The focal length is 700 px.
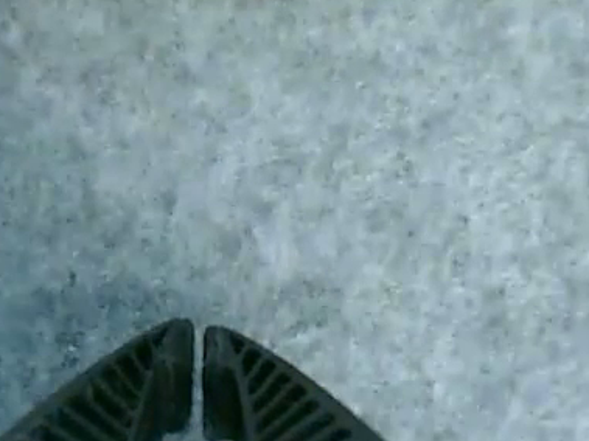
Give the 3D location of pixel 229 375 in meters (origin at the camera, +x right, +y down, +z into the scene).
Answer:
(-0.010, 0.025, 0.111)

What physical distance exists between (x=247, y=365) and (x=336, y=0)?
0.09m

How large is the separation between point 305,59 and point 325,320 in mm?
57

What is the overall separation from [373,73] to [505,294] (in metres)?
0.05

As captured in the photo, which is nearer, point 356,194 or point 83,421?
point 83,421

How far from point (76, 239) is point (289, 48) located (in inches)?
2.45

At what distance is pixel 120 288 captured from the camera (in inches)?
5.72

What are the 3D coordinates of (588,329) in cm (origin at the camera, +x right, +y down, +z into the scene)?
(5.7, 2.1, 14.2)

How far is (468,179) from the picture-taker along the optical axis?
0.15 meters

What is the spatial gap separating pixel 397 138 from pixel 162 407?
74mm

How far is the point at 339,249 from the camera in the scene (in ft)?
0.48

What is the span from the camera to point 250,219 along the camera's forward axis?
0.483ft

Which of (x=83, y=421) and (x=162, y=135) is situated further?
(x=162, y=135)

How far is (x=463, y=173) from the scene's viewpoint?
0.15m

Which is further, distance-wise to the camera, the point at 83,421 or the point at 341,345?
the point at 341,345

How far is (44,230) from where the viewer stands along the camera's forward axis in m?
0.15

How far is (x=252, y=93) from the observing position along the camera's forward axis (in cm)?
15.2

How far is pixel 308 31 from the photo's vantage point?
0.506ft

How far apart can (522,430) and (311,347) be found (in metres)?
0.04

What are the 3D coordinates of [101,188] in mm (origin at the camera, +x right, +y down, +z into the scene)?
(-42, -7, 149)

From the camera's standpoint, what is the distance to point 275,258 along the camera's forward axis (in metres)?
0.15
